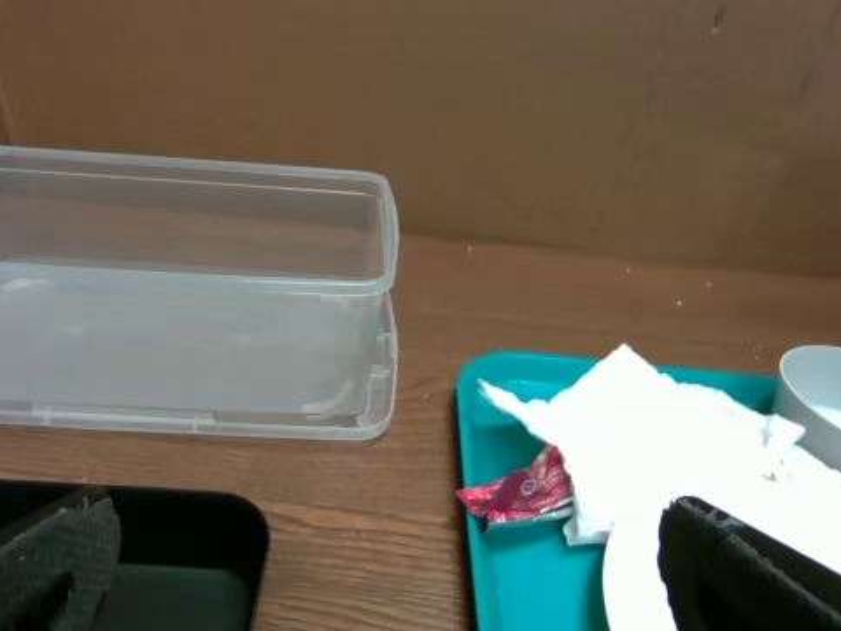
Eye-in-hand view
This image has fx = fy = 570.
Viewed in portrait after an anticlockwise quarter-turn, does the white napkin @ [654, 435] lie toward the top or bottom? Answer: Top.
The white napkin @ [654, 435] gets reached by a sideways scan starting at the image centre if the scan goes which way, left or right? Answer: Right.
